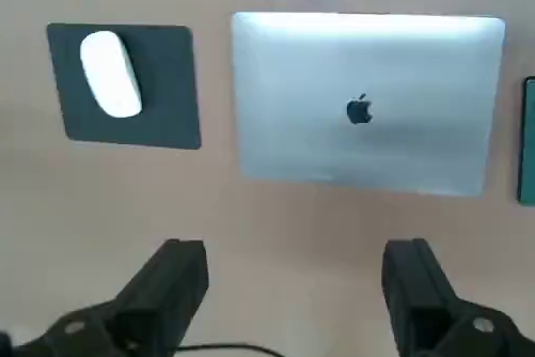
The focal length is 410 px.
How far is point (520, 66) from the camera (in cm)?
46.4
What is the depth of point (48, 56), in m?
0.56
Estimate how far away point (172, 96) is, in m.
0.54
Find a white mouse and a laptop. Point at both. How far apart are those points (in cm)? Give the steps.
White mouse: pixel (104, 56), depth ≈ 51.7 cm
Laptop: pixel (362, 101), depth ≈ 49.5 cm
Offset across the image ≈ 32.8 cm
Depth offset = 51.7 - 49.5 = 2.2 cm
Straight-line distance = √(offset across the image² + depth offset²) = √(32.8² + 2.2²) = 32.9 cm
